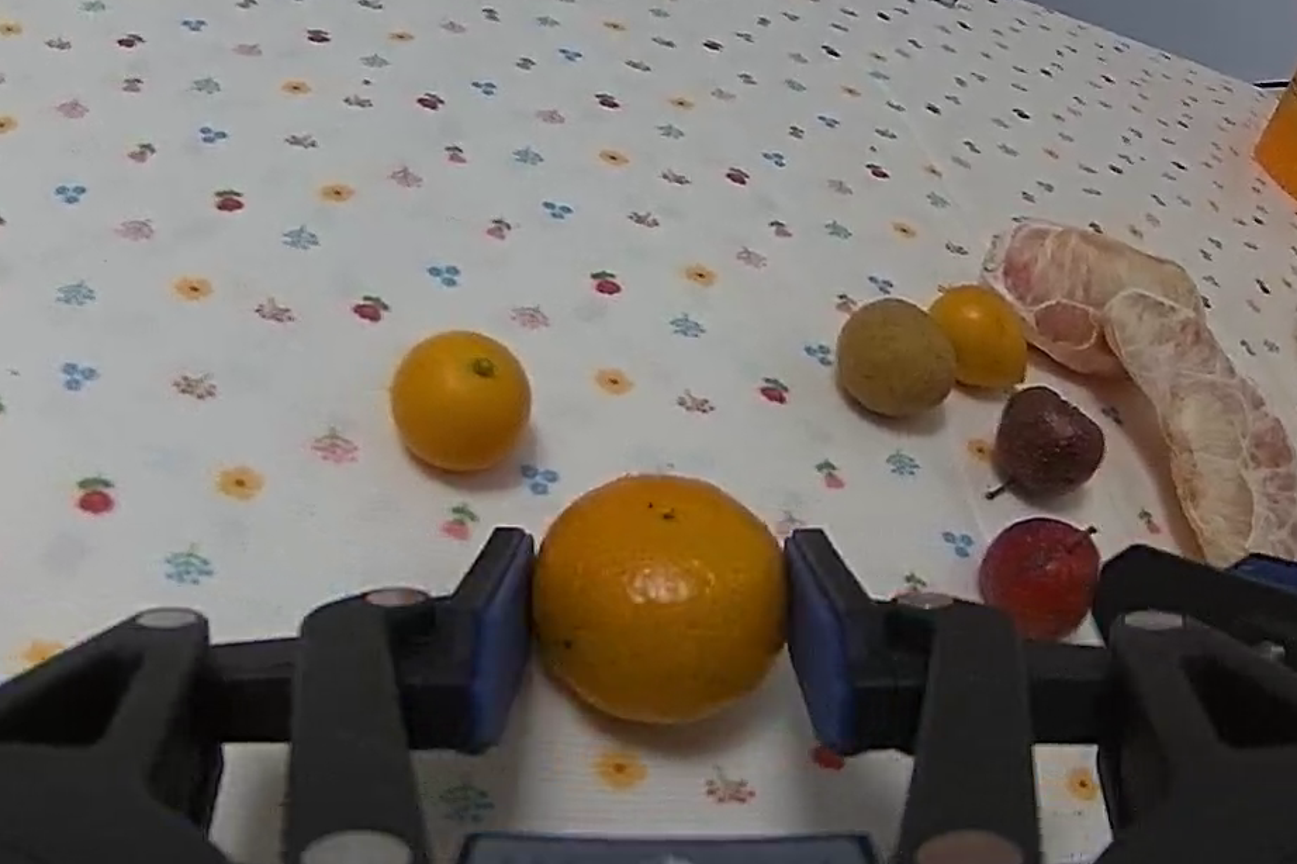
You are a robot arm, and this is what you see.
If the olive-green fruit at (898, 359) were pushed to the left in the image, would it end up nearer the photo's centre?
yes
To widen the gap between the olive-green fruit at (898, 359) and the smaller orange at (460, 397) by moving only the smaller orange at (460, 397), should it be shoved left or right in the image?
left
